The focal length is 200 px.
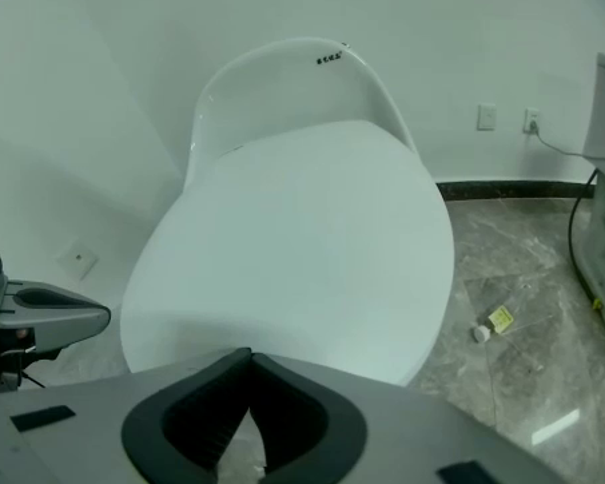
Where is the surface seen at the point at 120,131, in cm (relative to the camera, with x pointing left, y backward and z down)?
(62.4, -49.3, -41.8)

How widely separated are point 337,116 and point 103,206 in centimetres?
69.4

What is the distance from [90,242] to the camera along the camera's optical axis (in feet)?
1.271

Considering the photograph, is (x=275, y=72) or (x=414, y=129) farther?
(x=414, y=129)

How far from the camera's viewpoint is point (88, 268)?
0.375 m

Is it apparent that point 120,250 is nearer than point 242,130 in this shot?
No

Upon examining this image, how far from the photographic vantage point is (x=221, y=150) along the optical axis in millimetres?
379

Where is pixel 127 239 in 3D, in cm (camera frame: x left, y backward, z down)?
(56.9, -50.9, -1.4)

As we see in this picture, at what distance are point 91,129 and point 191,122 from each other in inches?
14.42

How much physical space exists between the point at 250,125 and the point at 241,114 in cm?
3.0

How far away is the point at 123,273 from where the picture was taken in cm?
48.1

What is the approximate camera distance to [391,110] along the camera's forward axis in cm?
29.0

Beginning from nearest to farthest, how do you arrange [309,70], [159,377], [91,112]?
1. [159,377]
2. [309,70]
3. [91,112]

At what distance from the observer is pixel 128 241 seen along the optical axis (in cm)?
51.3

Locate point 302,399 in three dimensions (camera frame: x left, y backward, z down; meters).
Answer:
(-0.002, -0.064, 0.058)

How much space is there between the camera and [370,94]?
0.311 meters

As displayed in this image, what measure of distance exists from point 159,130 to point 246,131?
0.602m

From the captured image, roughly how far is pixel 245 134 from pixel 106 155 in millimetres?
531

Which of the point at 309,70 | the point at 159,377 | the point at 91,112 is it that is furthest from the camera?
the point at 91,112

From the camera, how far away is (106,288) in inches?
16.40

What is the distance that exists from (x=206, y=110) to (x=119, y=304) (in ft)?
2.001

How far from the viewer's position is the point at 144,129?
593 mm

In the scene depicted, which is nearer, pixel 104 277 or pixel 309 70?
pixel 309 70
